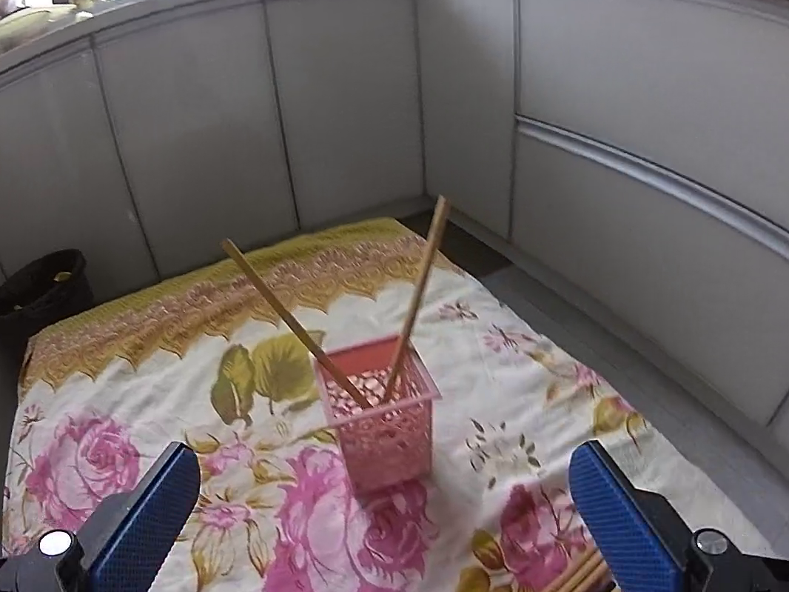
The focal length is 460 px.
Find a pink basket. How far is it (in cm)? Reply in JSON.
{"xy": [385, 443], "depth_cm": 31.9}
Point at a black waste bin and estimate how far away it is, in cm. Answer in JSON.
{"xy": [60, 275], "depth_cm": 73.3}
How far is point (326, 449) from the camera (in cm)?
39.3
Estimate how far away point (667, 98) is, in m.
0.55
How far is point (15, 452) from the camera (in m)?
0.37
